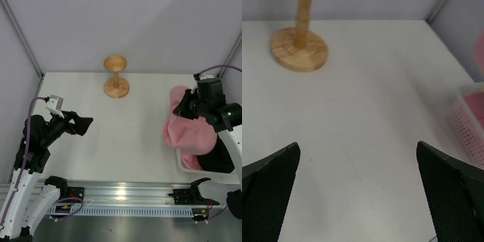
Query: Range to the basket @ (471,131) (cm)?
Result: Close to 52.9 cm.
Query: Range to pixel (387,140) (cm)?
Result: Close to 50.0 cm.
Query: Range to pixel (271,35) (cm)?
Result: Close to 54.6 cm.
Query: Range to pixel (261,166) (cm)?
Result: Close to 9.6 cm.
